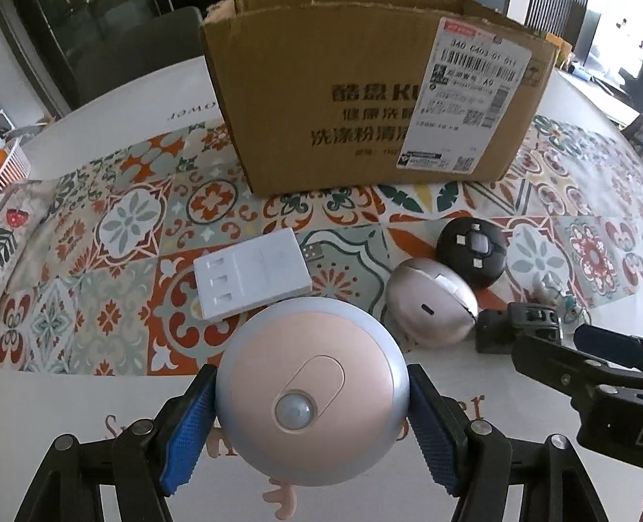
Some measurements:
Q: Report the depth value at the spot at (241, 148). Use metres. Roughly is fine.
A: About 0.19 m.
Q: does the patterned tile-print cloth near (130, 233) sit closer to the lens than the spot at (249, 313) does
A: No.
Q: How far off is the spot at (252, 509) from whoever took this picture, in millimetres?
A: That's 133 mm.
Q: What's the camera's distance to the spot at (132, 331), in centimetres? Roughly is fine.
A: 19 cm.
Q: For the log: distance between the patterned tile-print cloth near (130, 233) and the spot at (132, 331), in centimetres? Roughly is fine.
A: I'd say 10 cm.
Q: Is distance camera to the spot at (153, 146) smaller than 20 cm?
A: No.
